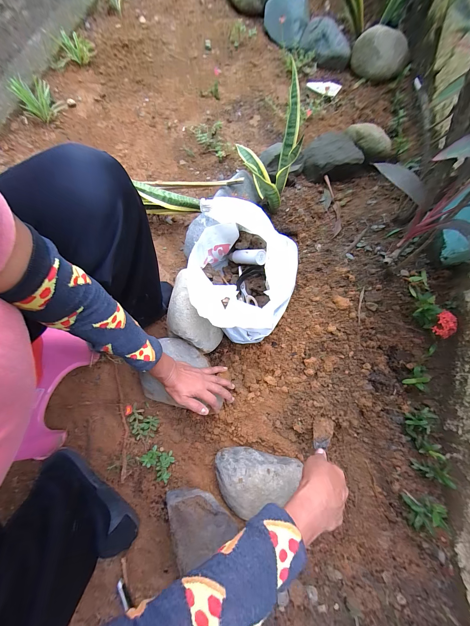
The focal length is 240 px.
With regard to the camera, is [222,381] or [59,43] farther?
[59,43]

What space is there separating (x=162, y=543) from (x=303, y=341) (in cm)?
54.6

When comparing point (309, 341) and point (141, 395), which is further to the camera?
point (141, 395)

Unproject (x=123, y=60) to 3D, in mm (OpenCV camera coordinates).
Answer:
(-436, -984, 923)

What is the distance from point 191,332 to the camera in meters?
0.529

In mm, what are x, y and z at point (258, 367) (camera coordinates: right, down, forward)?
(59, 135, 582)

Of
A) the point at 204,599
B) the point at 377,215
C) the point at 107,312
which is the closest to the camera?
the point at 204,599

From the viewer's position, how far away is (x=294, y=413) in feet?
1.868

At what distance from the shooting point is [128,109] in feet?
2.836

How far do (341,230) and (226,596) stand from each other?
2.598 feet

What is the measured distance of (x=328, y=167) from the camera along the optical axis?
75.4cm

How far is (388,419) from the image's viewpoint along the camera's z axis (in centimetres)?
55.9

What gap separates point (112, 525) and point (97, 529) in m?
0.043

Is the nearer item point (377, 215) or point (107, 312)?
point (107, 312)

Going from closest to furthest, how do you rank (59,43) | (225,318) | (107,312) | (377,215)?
(107,312)
(225,318)
(377,215)
(59,43)

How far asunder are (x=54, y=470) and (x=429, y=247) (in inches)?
40.40

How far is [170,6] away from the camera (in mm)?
1083

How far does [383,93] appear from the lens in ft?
3.020

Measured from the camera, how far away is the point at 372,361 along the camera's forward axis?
564 mm

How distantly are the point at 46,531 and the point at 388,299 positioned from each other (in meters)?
0.809

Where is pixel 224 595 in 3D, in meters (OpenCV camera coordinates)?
(-0.009, 0.260, 0.218)

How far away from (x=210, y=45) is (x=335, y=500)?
147.3 cm

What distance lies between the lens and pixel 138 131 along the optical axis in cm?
86.3
